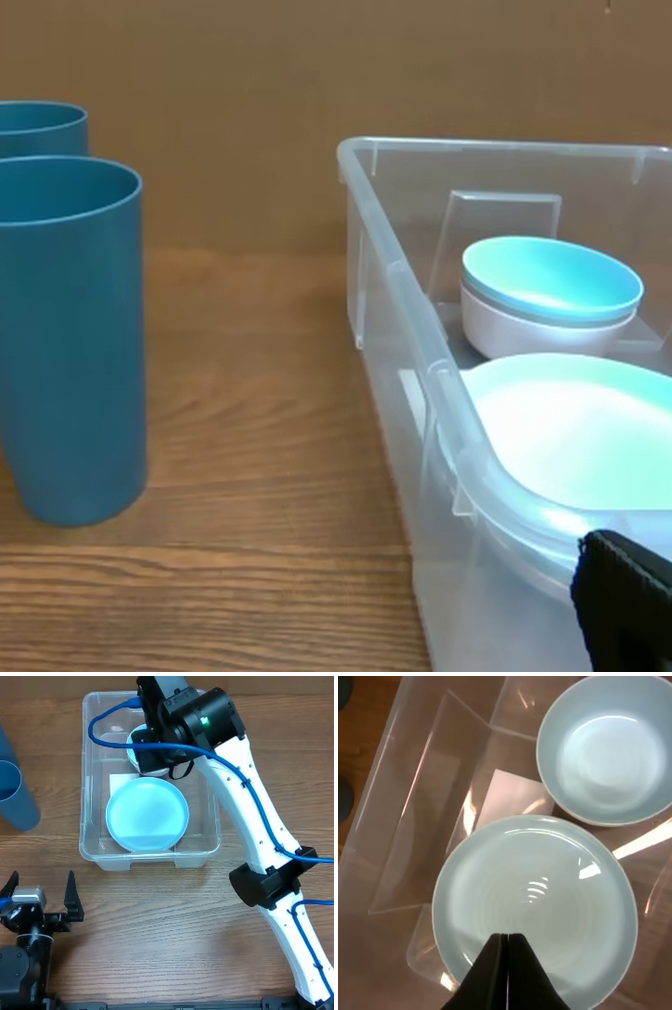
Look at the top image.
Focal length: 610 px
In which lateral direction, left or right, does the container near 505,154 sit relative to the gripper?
right
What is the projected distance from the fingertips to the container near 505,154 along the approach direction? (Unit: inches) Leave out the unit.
14.8
